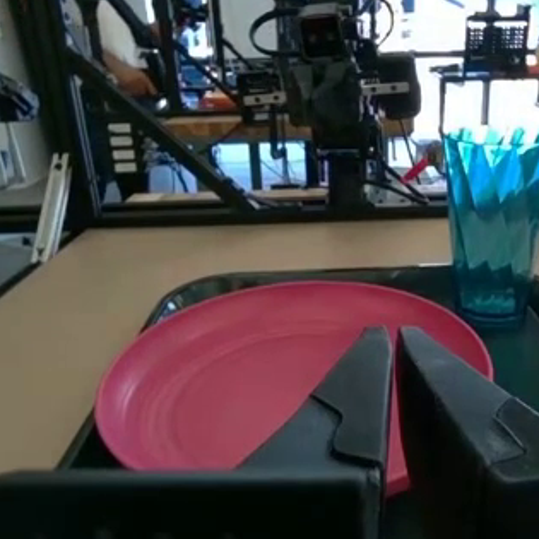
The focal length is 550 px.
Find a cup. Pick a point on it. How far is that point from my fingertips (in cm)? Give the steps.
Where the fingertips would meet: at (403, 361), depth ≈ 10.9 cm
Cup: at (498, 161), depth ≈ 42.4 cm
Forward = object depth − fingertip depth = 42.4 − 10.9 = 31.5 cm
Right of the fingertips ≈ 10.3 cm
Down from the fingertips ≈ -9.9 cm
Straight-line distance = √(forward² + right² + down²) = √(31.5² + 10.3² + (-9.9)²) = 34.6 cm
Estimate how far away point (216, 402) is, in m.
0.379
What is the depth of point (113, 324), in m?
0.517
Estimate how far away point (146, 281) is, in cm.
61.2
